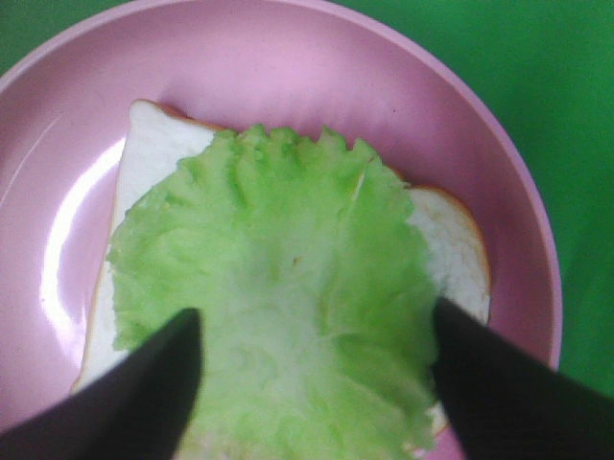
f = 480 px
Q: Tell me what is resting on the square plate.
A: The plate is round; bread and lettuce.
Q: How far away from the viewer does the spot at [143, 328] sit in inches?
A: Approximately 6.0 inches.
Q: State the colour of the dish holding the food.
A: The dish is pink.
Q: Is the spot at [153, 283] at less than 10 inches from the camera? Yes or no?
A: Yes.
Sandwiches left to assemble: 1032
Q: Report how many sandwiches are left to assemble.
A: There are 1032 sandwiches left to assemble.
Q: So how far away from us is the lettuce at pixel [278, 249] in this picture in inches?
A: Approximately 6.0 inches.
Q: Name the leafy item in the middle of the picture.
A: Lettuce.
